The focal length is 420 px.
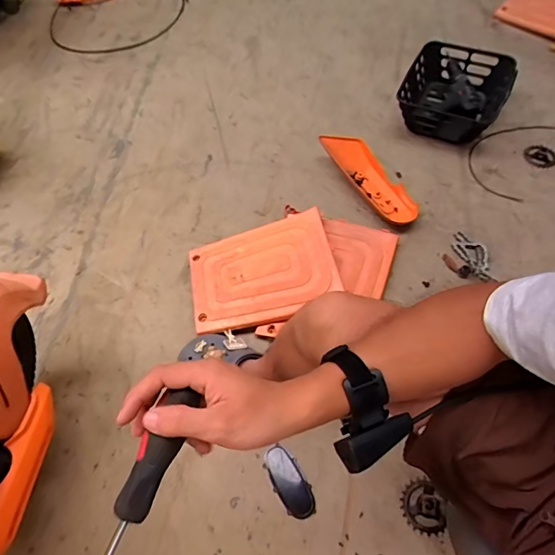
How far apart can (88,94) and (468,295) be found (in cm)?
143.5

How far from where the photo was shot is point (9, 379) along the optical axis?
596 millimetres

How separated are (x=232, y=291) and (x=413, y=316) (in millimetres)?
586

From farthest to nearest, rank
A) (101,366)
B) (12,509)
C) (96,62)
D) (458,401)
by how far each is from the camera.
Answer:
(96,62) → (101,366) → (12,509) → (458,401)

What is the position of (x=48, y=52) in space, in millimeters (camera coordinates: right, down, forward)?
(-841, -828, 1558)

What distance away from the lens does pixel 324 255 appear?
941mm

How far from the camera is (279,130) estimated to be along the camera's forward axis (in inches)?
51.36

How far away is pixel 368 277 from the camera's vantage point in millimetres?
976

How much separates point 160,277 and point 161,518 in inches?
20.07

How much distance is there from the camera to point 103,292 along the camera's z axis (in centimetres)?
99.8

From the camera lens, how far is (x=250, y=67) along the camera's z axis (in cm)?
137.8

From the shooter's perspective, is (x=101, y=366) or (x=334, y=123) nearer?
(x=101, y=366)

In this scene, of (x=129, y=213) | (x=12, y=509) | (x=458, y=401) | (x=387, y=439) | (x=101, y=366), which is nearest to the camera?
(x=387, y=439)

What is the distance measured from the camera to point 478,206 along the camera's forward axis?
110.6 centimetres

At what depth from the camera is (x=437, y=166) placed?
118.0 cm

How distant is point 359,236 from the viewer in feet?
3.321

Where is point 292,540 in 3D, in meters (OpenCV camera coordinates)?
(0.026, 0.451, 0.727)

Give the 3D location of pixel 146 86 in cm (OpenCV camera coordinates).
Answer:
(-44.5, -64.6, 143.6)

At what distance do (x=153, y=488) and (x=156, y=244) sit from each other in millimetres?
810

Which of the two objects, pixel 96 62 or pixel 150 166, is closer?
pixel 150 166

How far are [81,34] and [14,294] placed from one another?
1.373 m

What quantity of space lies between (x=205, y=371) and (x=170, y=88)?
1.365 m
